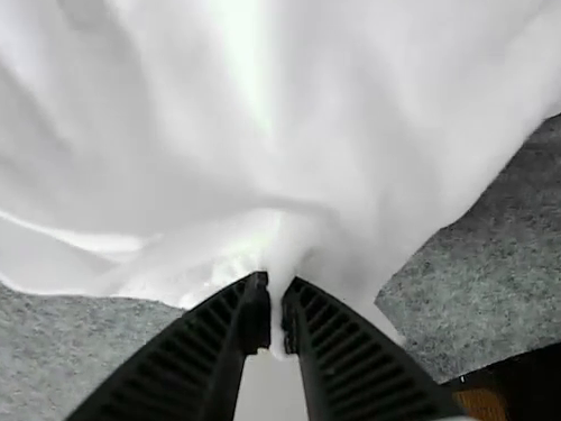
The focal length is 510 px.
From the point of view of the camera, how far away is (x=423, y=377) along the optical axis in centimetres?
9.1

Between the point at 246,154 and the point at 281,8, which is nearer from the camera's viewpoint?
the point at 281,8

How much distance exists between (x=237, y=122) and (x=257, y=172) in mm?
17

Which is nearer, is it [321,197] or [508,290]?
[321,197]

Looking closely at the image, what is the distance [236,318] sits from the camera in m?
0.111

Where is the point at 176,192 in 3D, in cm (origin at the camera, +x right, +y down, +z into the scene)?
(-3.5, -0.6, 17.1)

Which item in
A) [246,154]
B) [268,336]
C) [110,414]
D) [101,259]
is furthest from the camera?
[101,259]

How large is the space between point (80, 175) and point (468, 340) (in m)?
0.176

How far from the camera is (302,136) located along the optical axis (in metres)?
0.153

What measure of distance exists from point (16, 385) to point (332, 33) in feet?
0.843

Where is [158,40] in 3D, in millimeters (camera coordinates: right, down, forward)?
(-34, -47, 143)

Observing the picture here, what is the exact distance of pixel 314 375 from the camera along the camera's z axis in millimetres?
95

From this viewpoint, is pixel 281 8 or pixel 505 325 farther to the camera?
pixel 505 325

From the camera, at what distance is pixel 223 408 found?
99 millimetres

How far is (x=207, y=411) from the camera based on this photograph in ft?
0.285

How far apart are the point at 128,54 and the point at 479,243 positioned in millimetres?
142

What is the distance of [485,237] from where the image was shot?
19.5 centimetres

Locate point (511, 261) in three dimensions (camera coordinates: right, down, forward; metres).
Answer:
(0.092, 0.020, 0.202)

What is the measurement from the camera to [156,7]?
0.450 feet

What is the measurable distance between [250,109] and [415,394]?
9.3 cm

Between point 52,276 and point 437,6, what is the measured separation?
0.534ft

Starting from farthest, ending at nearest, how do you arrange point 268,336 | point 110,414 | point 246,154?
point 246,154 → point 268,336 → point 110,414

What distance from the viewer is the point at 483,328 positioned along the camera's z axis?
224mm
